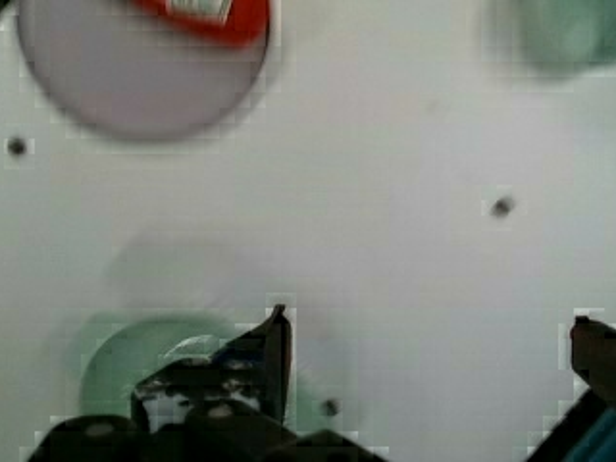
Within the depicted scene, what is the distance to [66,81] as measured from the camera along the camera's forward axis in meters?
0.467

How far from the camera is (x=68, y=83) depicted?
467 millimetres

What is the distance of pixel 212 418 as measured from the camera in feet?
0.329

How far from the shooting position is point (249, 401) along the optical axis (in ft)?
0.361

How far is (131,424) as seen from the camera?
0.326 feet

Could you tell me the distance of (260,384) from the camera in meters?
0.115

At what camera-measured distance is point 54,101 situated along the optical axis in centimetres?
46.8

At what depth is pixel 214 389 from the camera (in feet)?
0.373
